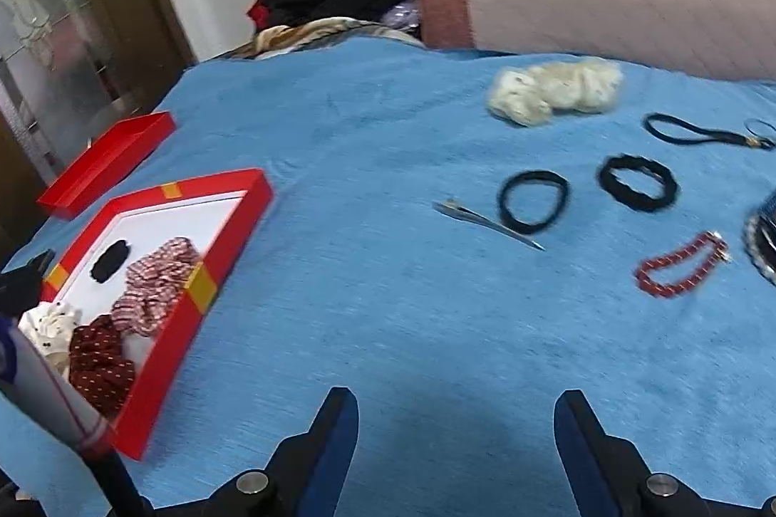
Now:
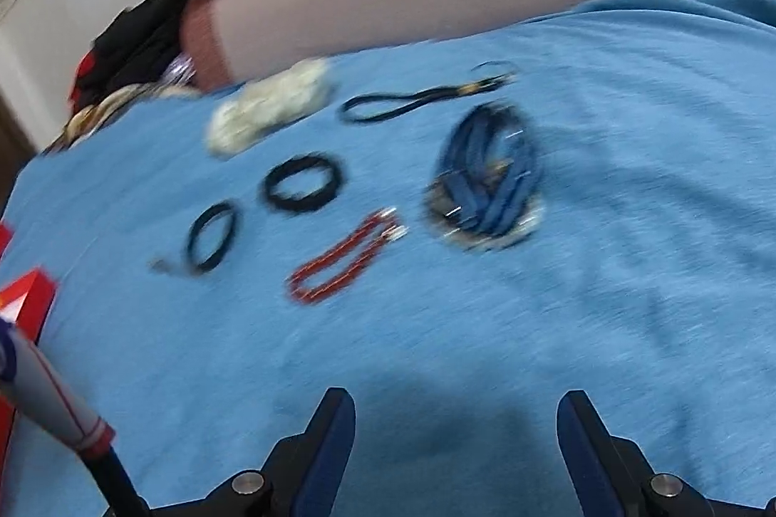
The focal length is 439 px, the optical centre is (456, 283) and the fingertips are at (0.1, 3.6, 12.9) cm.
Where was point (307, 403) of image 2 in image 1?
[678, 387]
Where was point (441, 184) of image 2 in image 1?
[763, 226]
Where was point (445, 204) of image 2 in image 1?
[766, 244]
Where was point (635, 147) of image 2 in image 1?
out of view
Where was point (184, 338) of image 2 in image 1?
[516, 296]
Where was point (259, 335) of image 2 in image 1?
[610, 313]
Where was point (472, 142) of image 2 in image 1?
out of view
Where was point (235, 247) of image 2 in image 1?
[565, 220]
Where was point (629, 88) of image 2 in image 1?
out of view
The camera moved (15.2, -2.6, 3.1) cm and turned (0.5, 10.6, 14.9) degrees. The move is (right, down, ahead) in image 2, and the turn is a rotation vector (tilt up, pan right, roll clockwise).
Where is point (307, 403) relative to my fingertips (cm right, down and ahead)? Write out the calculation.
In image 1: (678, 387)
Lens distortion: too large to triangulate
Depth by eye ≈ 18.5 cm
Right of the camera ≈ -6.7 cm
Down from the camera ≈ 5.4 cm
From the fingertips = (right, down, depth) − fingertips = (-6.7, 5.4, 18.5) − (0.1, 3.6, 12.9) = (-6.8, 1.8, 5.6) cm
Between the fingers? no
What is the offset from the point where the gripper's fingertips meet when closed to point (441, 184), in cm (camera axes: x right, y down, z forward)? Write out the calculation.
In image 1: (763, 226)
Lens distortion: too large to triangulate
Depth by eye ≈ 24.1 cm
Right of the camera = (x − centre x) × depth ÷ focal length = (441 − 456) × 24.1 ÷ 439 = -0.8 cm
Down from the camera = (y − centre y) × depth ÷ focal length = (184 − 283) × 24.1 ÷ 439 = -5.4 cm
From the fingertips = (right, down, depth) − fingertips = (-0.8, -5.4, 24.1) − (0.1, 3.6, 12.9) = (-0.9, -9.0, 11.2) cm
Between the fingers? no
